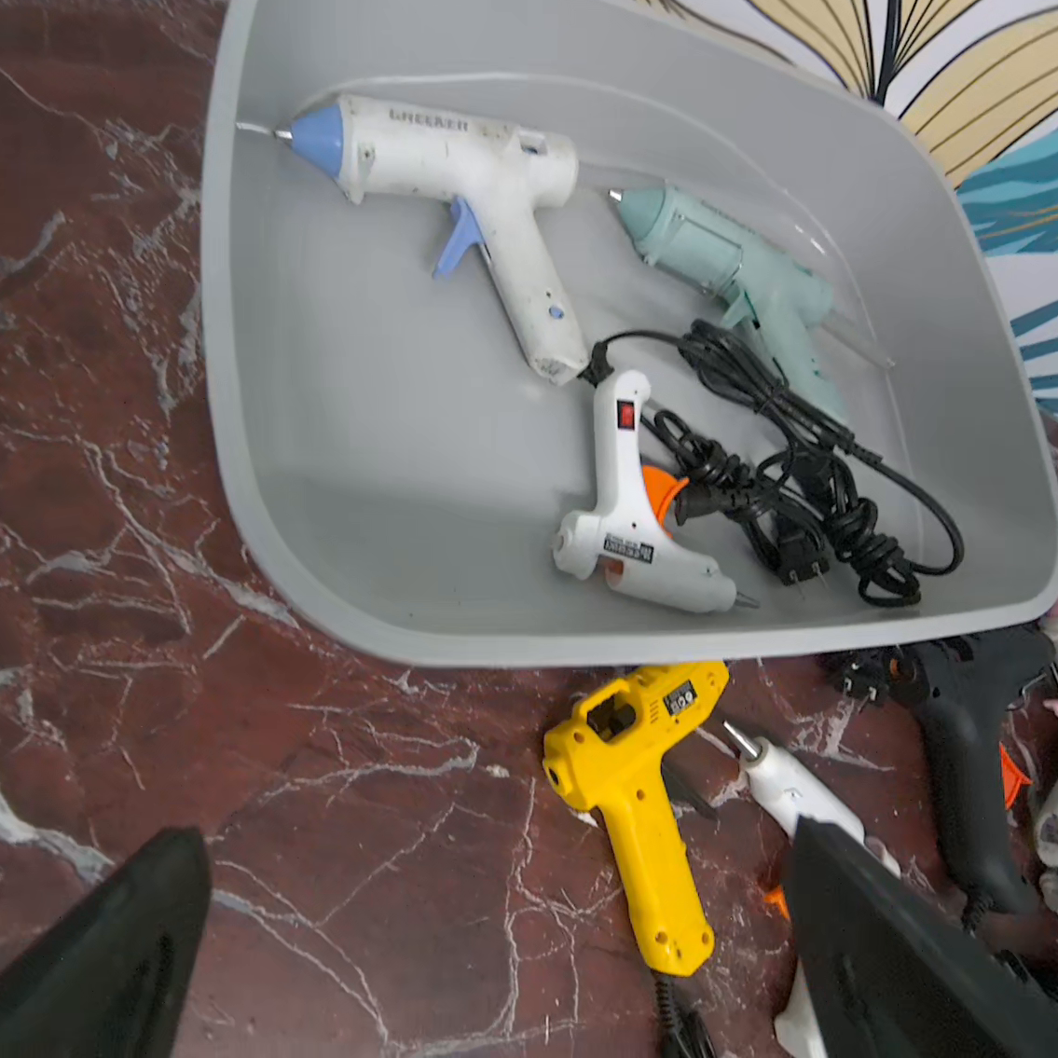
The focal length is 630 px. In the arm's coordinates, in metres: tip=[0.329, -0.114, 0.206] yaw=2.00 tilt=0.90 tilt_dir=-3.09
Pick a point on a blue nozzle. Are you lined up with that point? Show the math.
Blue nozzle: pixel (318, 138)
Where the gripper would land, going straight down: (301, 779)
Gap right in the picture ≈ -0.025 m (measured in the arm's xy plane; from this camera angle, the point appears right of the landing spot)
Gap up in the picture ≈ 0.279 m
Picture right, in the arm's axes = (cos(yaw), sin(yaw)) = (cos(2.00), sin(2.00)) = (-0.416, 0.909)
Picture up, in the arm's axes = (-sin(yaw), cos(yaw)) = (-0.909, -0.416)
Move = gap right * picture right + gap up * picture up = -0.025 * (-0.416, 0.909) + 0.279 * (-0.909, -0.416) = (-0.243, -0.139) m
New position = tip + move = (0.329, -0.114) + (-0.243, -0.139) = (0.086, -0.253) m
Distance to move = sqrt((-0.243)^2 + (-0.139)^2) = 0.280 m
Lined up (within 0.02 m)? 0.280 >= 0.02, so no
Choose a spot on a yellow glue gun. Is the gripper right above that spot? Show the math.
Yellow glue gun: pixel (638, 812)
Where the gripper would land, going straight down: (301, 779)
Gap right in the picture ≈ 0.146 m
Gap up in the picture ≈ -0.015 m
Picture right, in the arm's axes = (cos(yaw), sin(yaw)) = (cos(2.00), sin(2.00)) = (-0.416, 0.909)
Picture up, in the arm's axes = (-sin(yaw), cos(yaw)) = (-0.909, -0.416)
Move = gap right * picture right + gap up * picture up = 0.146 * (-0.416, 0.909) + (-0.015) * (-0.909, -0.416) = (-0.047, 0.139) m
New position = tip + move = (0.329, -0.114) + (-0.047, 0.139) = (0.282, 0.025) m
Distance to move = sqrt((-0.047)^2 + 0.139^2) = 0.147 m
Lined up (within 0.02 m)? 0.147 >= 0.02, so no
